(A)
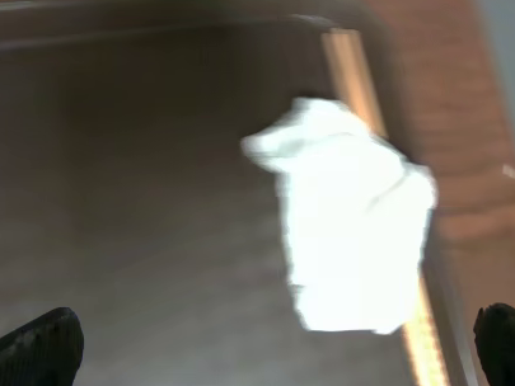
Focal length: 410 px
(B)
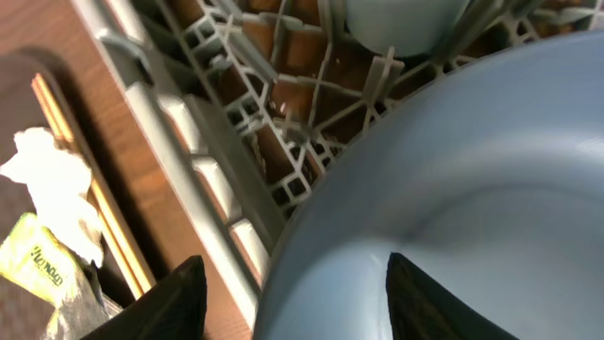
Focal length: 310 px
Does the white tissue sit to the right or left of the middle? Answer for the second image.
left
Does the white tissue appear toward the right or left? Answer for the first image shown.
right
